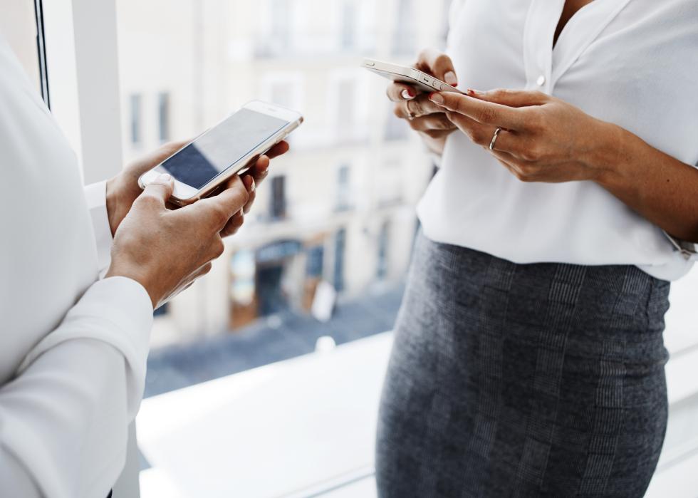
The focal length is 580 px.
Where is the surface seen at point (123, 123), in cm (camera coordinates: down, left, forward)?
(-17, 31, 81)

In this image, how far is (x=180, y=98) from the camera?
2604 mm

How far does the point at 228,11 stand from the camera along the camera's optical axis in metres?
2.78

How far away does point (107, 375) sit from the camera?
0.38m

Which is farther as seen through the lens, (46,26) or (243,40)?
(243,40)

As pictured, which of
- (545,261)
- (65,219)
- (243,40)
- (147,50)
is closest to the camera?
(65,219)

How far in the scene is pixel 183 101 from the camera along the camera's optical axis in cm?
261

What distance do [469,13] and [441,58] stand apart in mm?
87

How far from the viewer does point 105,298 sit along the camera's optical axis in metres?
0.41

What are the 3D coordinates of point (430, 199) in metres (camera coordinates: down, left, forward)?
(-0.07, -0.12, 0.85)

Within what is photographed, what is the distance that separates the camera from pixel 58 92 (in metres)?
0.76

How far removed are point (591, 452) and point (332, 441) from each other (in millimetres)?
848

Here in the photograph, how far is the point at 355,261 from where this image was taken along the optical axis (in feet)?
10.3

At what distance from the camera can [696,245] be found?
70cm

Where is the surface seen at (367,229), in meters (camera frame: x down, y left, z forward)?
(-0.11, -0.10, 3.21)

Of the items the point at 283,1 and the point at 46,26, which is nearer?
the point at 46,26

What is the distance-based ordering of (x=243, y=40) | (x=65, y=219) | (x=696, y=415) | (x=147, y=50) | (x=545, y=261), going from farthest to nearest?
(x=243, y=40) > (x=147, y=50) > (x=696, y=415) > (x=545, y=261) > (x=65, y=219)

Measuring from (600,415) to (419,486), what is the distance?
30 centimetres

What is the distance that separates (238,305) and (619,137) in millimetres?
2375

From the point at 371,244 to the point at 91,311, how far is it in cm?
286

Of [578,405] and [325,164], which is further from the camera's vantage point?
[325,164]

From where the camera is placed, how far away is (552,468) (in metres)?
0.75

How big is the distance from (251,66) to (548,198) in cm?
240
